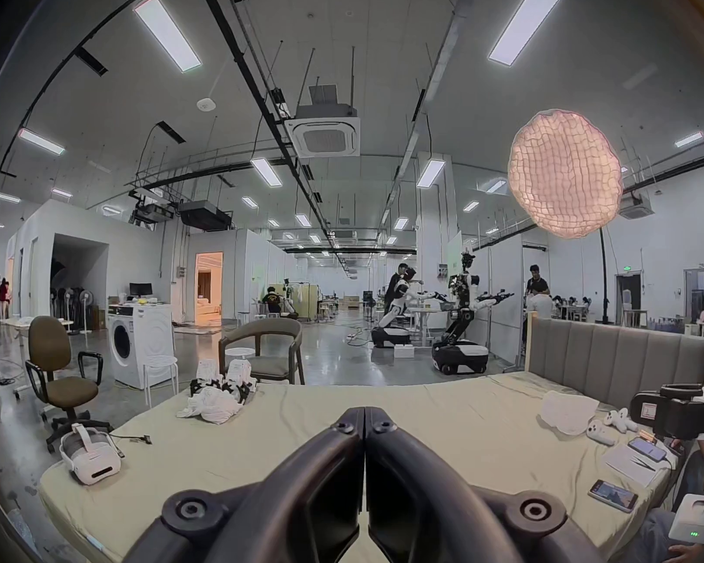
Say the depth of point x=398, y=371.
roughly 9.8 ft

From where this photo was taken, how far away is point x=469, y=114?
roughly 14.5 ft

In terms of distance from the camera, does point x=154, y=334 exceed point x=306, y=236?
no

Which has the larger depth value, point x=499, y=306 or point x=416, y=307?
point x=416, y=307

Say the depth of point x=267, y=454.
roughly 1.9 ft

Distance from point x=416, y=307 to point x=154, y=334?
roughly 13.5 ft

